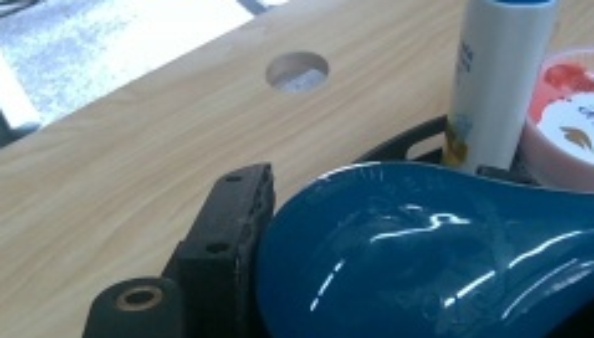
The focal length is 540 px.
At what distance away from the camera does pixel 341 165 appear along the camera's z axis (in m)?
0.36

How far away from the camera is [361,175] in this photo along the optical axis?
83 millimetres

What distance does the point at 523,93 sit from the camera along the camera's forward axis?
9.26 inches

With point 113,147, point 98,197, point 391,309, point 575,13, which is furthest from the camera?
point 575,13

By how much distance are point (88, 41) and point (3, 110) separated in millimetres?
324

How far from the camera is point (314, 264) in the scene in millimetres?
74

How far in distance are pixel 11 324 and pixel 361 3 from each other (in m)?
0.36

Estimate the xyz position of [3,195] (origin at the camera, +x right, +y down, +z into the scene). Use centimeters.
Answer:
(-19.8, 1.8, 37.4)

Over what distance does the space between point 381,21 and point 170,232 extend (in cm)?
25.4

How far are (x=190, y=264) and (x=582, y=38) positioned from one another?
431mm

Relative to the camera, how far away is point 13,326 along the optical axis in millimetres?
305

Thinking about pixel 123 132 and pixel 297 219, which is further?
pixel 123 132

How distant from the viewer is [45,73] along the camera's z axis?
4.877 ft

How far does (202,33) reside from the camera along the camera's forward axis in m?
1.52

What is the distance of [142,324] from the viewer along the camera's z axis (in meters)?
0.07

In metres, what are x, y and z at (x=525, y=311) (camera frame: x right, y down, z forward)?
(0.031, 0.019, 0.070)

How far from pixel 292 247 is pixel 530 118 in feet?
0.75

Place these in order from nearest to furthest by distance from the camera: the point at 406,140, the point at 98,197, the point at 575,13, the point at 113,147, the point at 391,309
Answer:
the point at 391,309, the point at 406,140, the point at 98,197, the point at 113,147, the point at 575,13

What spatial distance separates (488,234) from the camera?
0.07m

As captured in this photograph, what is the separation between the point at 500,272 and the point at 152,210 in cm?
30.4

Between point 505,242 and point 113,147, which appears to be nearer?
point 505,242

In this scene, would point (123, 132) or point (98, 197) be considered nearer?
point (98, 197)

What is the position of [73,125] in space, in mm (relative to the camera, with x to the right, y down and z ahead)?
(-167, -32, 414)
